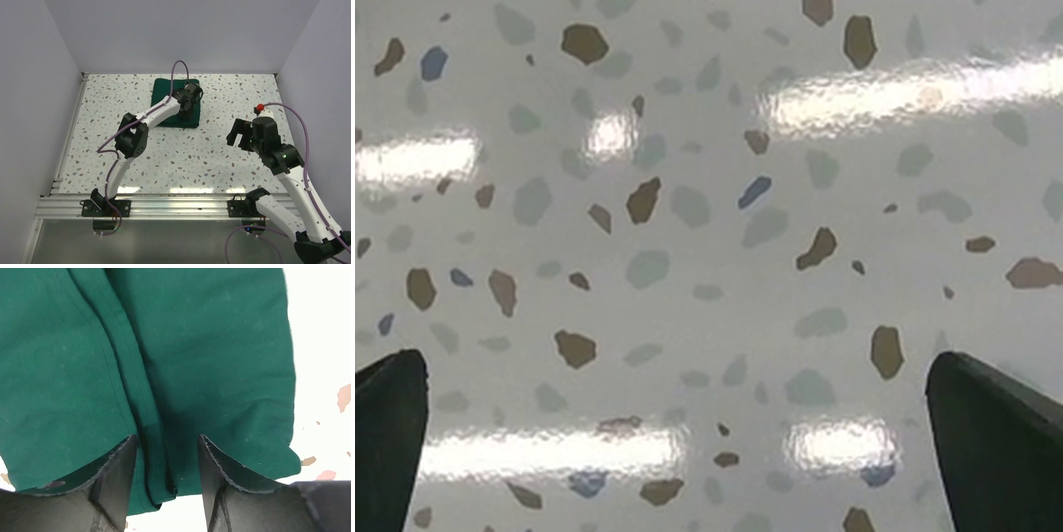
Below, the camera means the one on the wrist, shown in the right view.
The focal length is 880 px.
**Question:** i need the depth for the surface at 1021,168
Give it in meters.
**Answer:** About 0.326 meters from the camera.

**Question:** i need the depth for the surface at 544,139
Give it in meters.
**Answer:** About 0.370 meters from the camera.

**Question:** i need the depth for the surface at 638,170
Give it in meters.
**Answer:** About 0.361 meters from the camera.

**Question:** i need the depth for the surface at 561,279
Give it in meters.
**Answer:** About 0.371 meters from the camera.

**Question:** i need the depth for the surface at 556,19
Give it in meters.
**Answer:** About 0.366 meters from the camera.

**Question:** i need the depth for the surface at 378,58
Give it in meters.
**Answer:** About 0.386 meters from the camera.

